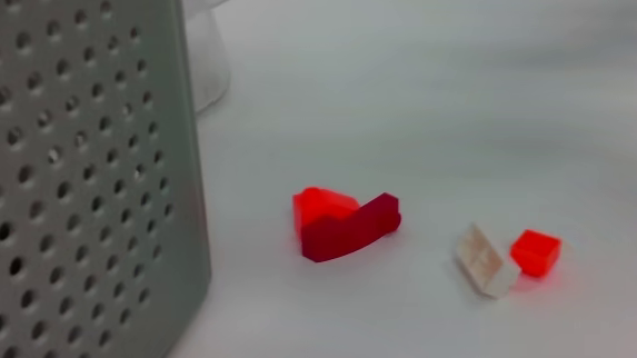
the small red block at (535,250) aperture needed: 1.9 centimeters.
the whitish block at (490,267) width across: 1.6 centimeters.
